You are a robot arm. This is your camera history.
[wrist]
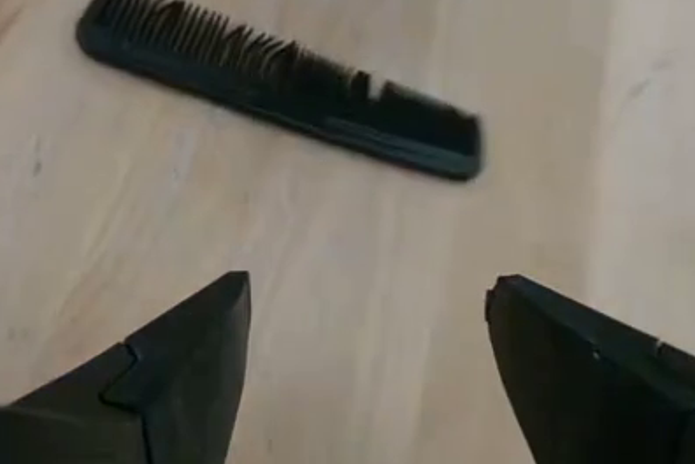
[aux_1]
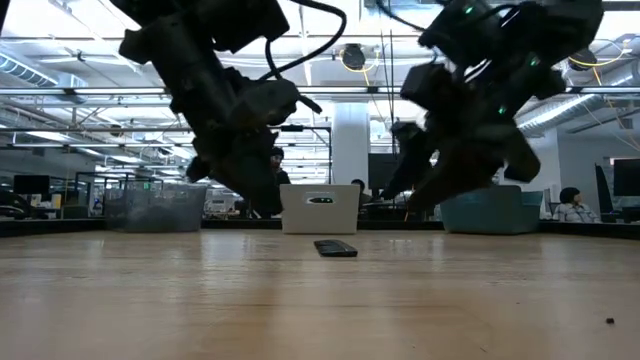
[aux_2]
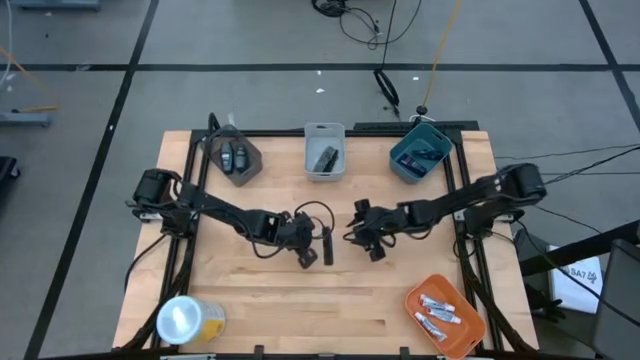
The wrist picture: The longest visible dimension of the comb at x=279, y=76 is 13.1 cm.
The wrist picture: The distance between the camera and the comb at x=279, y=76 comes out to 17.8 cm.
